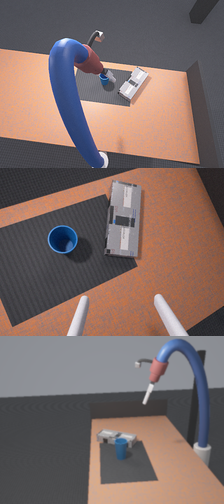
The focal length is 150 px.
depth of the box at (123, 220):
18.3 inches
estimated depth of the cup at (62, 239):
17.9 inches
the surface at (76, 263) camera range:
18.2 inches
